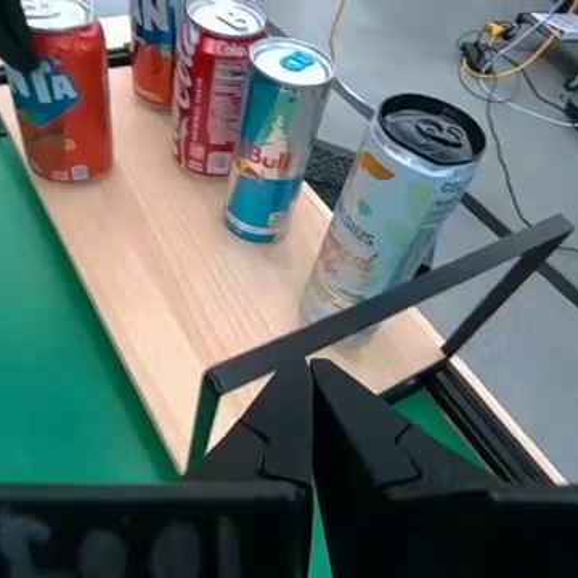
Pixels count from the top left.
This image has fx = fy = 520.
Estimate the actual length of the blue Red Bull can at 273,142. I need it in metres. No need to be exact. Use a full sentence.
The span of the blue Red Bull can at 273,142 along its longest direction is 0.14 meters.

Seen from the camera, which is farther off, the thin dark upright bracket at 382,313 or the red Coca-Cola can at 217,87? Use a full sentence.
Of the pair the thin dark upright bracket at 382,313 and the red Coca-Cola can at 217,87, the one farther out is the red Coca-Cola can.

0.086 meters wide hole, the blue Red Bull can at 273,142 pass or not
yes

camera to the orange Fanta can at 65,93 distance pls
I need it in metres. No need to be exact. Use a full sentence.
The picture puts the orange Fanta can at 65,93 at a depth of 0.34 meters.

